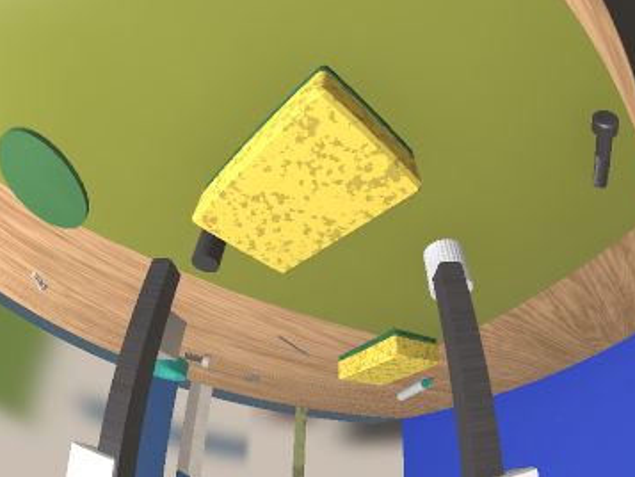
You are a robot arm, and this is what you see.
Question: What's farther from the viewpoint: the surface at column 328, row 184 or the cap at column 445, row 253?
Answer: The cap at column 445, row 253.

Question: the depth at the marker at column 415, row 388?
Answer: 17.7 inches.

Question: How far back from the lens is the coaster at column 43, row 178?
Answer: 6.3 inches.

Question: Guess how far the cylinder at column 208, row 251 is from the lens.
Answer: 6.8 inches.

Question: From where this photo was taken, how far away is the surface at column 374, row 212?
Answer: 5.4 inches.

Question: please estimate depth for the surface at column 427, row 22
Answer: 3.7 inches.

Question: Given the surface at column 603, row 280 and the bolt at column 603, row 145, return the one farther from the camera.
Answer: The surface at column 603, row 280.

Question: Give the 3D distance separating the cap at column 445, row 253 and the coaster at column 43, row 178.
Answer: 10.8 inches.

